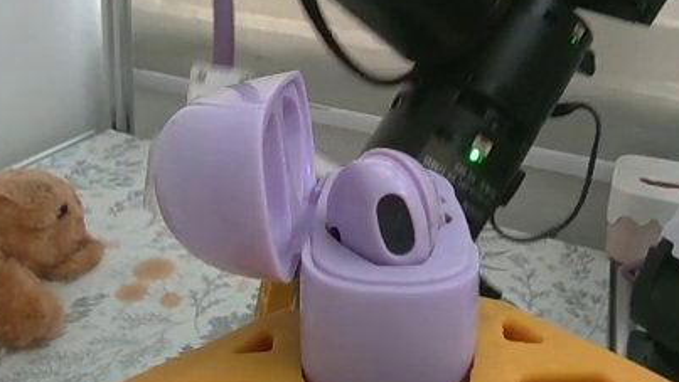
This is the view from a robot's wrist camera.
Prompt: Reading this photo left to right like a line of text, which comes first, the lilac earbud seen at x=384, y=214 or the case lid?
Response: the case lid

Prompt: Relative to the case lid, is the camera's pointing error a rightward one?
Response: yes

